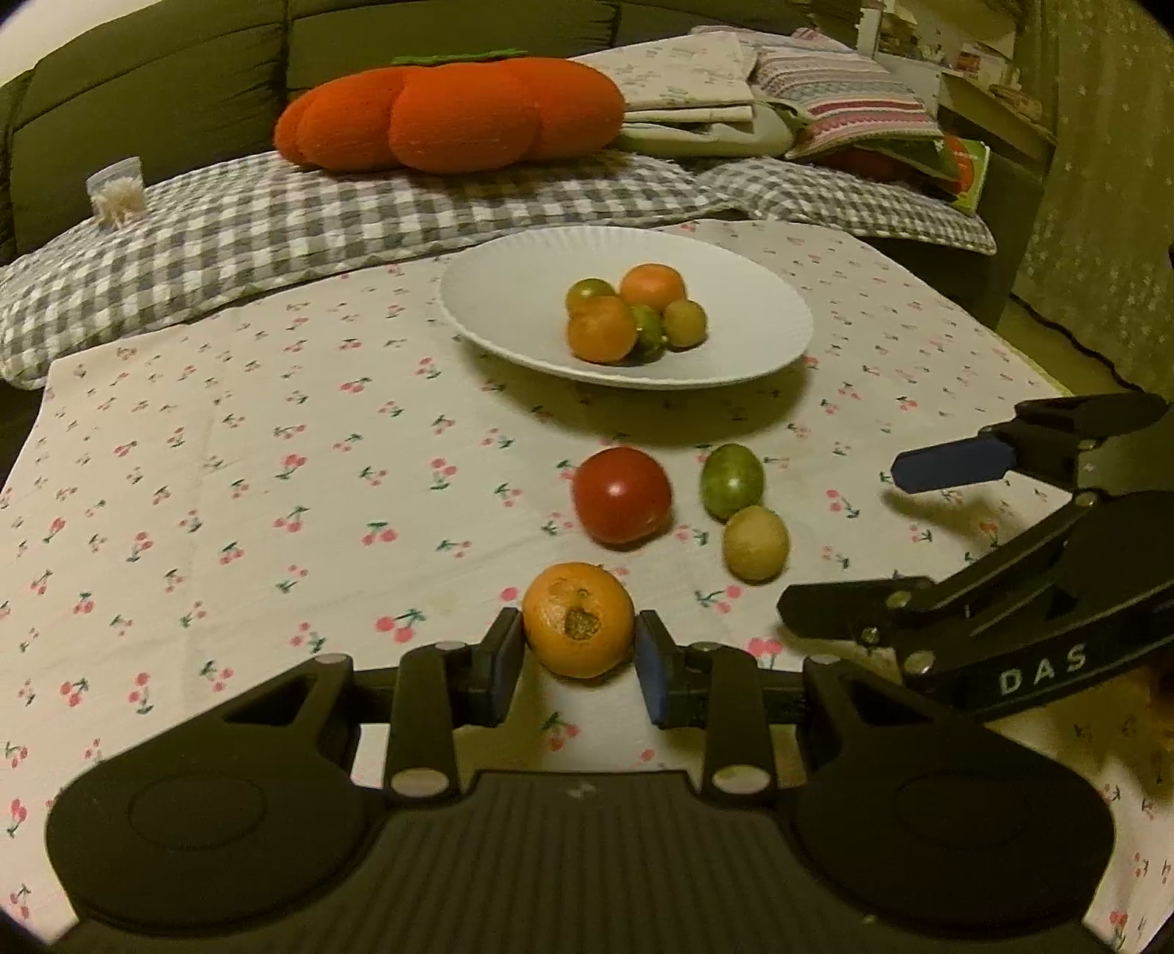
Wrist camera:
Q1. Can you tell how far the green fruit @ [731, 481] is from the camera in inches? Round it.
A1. 8 inches.

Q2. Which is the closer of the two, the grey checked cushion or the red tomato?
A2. The red tomato.

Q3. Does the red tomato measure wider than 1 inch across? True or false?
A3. True.

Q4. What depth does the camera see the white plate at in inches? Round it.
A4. 13 inches.

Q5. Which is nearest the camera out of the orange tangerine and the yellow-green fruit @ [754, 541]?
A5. The orange tangerine.

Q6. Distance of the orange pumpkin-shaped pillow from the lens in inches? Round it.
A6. 14 inches.

